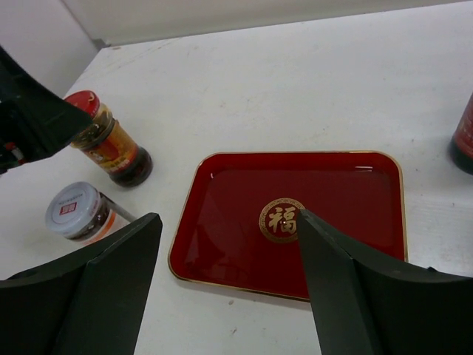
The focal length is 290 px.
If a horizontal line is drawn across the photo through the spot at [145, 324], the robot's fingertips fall above it.
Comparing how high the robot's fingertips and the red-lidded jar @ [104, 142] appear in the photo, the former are lower.
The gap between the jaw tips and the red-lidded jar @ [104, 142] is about 26.8 centimetres.
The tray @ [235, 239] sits 19.0 centimetres from the gripper's fingertips.
